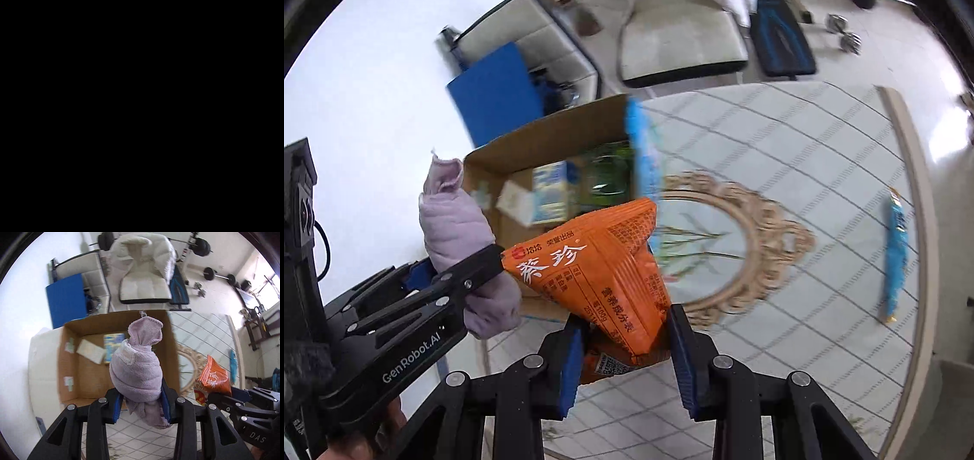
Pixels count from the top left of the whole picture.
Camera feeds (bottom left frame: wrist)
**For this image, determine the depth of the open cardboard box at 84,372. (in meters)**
0.335 m

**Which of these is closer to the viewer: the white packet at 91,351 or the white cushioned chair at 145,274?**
the white packet

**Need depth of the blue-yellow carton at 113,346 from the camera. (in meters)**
0.313 m

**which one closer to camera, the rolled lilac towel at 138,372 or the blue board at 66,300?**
the rolled lilac towel

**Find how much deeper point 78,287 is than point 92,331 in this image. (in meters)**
0.194 m

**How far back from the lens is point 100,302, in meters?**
0.742 m

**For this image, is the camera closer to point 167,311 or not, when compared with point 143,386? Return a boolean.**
false

